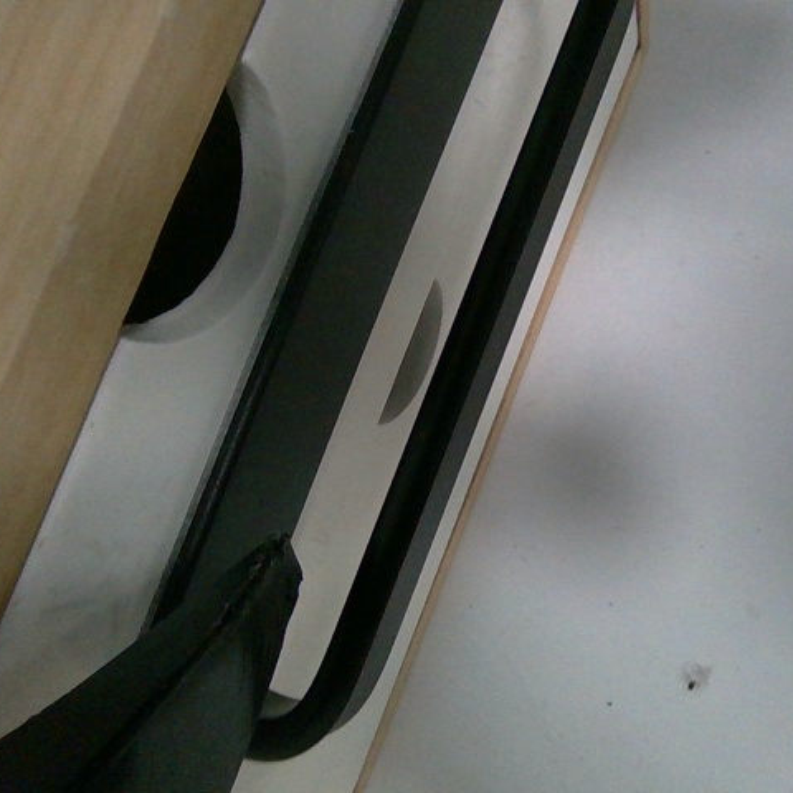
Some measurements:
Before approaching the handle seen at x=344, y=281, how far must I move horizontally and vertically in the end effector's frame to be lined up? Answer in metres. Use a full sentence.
Aligning the claw with the handle seen at x=344, y=281 in the tool frame takes 0.035 metres left and 0.030 metres up.

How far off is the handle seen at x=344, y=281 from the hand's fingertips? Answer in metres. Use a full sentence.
Right now, the handle seen at x=344, y=281 is 0.058 metres from the gripper tips.

